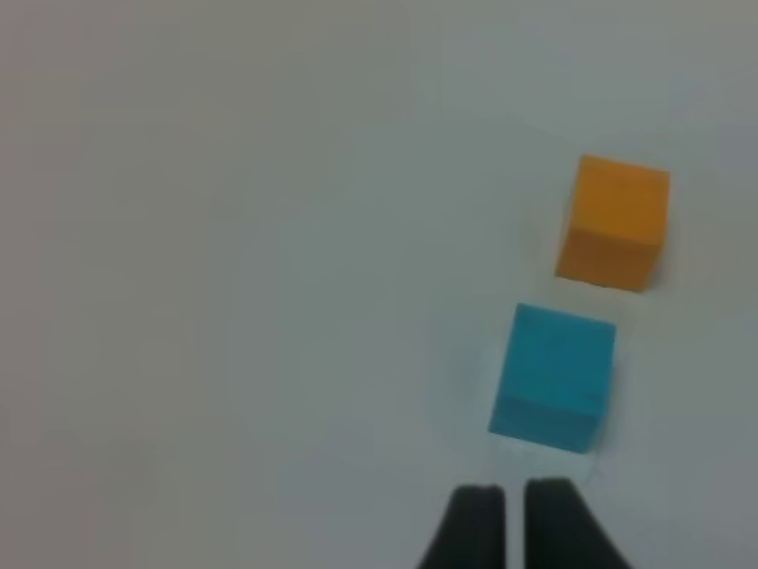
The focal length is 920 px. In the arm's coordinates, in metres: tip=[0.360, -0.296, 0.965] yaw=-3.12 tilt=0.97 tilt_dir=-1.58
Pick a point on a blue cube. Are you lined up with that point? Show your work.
Blue cube: pixel (552, 370)
Spot straight below the gripper: below the image
Offset right in the image: about 0.035 m
Offset up in the image: about 0.127 m
Image right, in the arm's axes = (cos(yaw), sin(yaw)) = (cos(-3.12), sin(-3.12)) = (-1.000, -0.022)
Image up, in the arm's axes = (-sin(yaw), cos(yaw)) = (0.022, -1.000)
Move = offset right * image right + offset up * image up = 0.035 * (-1.000, -0.022) + 0.127 * (0.022, -1.000) = (-0.032, -0.128) m
Target = tip + move = (0.360, -0.296) + (-0.032, -0.128) = (0.328, -0.424) m
Length of the move = sqrt((-0.032)^2 + (-0.128)^2) = 0.132 m
Lined up (within 0.02 m)? 0.132 >= 0.02, so no
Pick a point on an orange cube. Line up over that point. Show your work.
Orange cube: pixel (613, 222)
Spot straight below the gripper: below the image
Offset right in the image: about 0.064 m
Offset up in the image: about 0.197 m
Image right, in the arm's axes = (cos(yaw), sin(yaw)) = (cos(-3.12), sin(-3.12)) = (-1.000, -0.022)
Image up, in the arm's axes = (-sin(yaw), cos(yaw)) = (0.022, -1.000)
Move = offset right * image right + offset up * image up = 0.064 * (-1.000, -0.022) + 0.197 * (0.022, -1.000) = (-0.060, -0.198) m
Target = tip + move = (0.360, -0.296) + (-0.060, -0.198) = (0.300, -0.494) m
Length of the move = sqrt((-0.060)^2 + (-0.198)^2) = 0.207 m
Lined up already (within 0.02 m)? 0.207 >= 0.02, so no
